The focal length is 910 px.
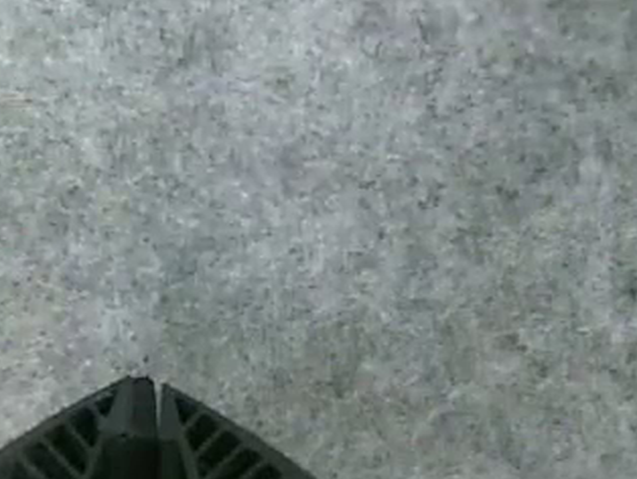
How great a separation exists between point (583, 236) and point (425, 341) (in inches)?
1.15

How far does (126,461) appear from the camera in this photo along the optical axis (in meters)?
0.11

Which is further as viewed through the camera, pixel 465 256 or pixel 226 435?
pixel 465 256

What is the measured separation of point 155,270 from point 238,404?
0.02 metres

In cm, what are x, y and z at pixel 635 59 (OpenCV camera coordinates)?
(4.9, -2.8, 14.9)

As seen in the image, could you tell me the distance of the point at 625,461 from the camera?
0.14 metres

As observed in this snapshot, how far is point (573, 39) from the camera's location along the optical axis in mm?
149

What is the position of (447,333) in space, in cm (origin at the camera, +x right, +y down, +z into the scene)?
(1.9, 1.4, 14.0)

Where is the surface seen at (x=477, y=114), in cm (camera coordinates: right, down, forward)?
(2.4, -1.9, 14.6)

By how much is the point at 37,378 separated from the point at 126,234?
0.085ft

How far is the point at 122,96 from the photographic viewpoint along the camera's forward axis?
143 mm

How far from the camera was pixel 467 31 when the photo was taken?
0.15 meters

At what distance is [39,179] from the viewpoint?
0.14 meters

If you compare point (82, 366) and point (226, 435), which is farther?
point (82, 366)

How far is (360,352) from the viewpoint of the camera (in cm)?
13.8

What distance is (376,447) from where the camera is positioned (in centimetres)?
13.6

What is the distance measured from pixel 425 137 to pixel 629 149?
0.102ft

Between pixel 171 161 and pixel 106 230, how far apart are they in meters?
0.01

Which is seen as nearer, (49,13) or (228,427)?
(228,427)

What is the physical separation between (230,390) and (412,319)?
29 mm

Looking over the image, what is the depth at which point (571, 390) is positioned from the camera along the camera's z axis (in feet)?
0.46
